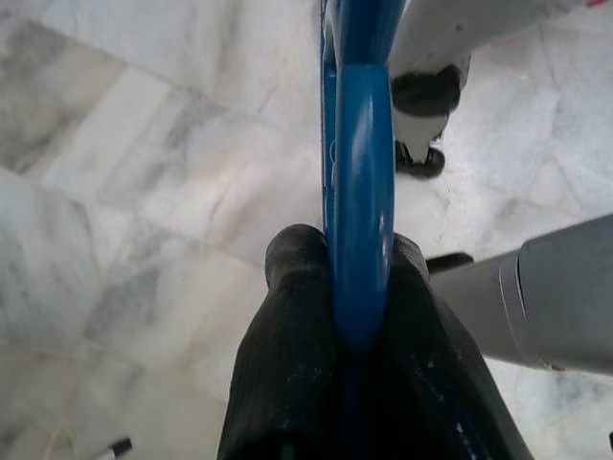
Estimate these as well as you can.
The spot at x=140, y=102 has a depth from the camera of 81.1 centimetres.
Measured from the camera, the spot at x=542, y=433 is 73.1 centimetres away.
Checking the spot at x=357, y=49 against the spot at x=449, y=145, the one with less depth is the spot at x=357, y=49.
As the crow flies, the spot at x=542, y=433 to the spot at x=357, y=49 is 89.7 centimetres.
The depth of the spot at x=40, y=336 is 80.7 centimetres.
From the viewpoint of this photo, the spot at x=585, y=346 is 20.0 centimetres away.
